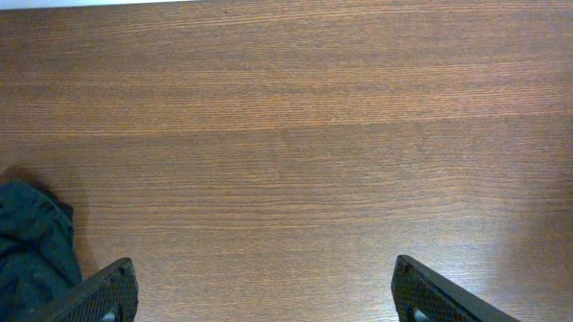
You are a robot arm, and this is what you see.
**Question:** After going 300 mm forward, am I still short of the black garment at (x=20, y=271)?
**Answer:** Nope

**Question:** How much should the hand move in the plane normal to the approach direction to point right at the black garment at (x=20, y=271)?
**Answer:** 9.2 in left / 5.9 in down

